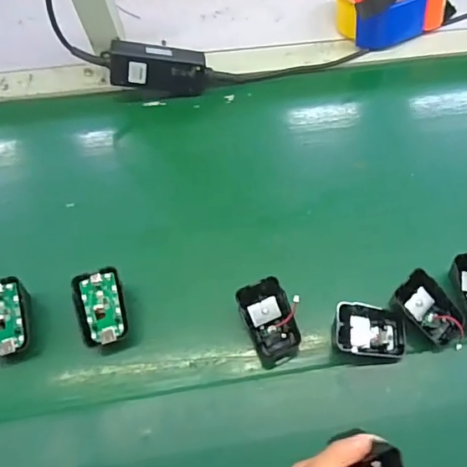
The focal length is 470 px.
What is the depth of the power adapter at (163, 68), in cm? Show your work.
Edge pixels: (108, 62), (207, 76)
True span ~ 12.8 cm
Span in the image = sqrt((207 - 108)**2 + (76 - 62)**2) = 100 px
Distance from the camera = focal length * true span / span in the image = 470 * 12.8 / 100 = 60.2 cm
